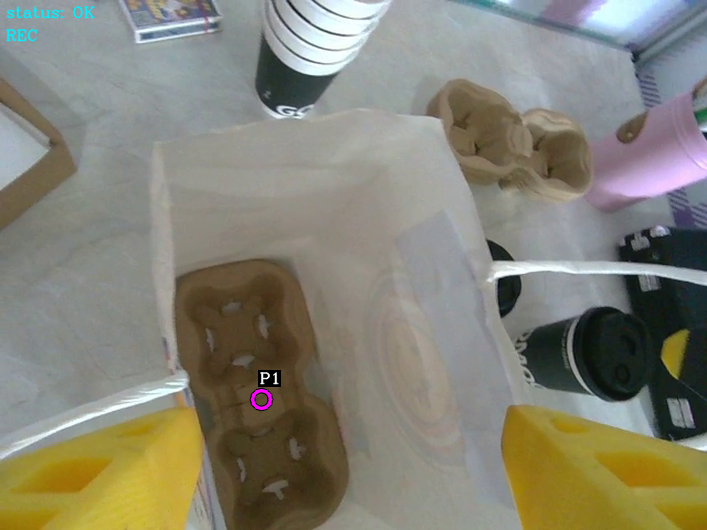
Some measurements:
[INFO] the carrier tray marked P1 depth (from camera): 347 millimetres.
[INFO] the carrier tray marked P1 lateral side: Left.
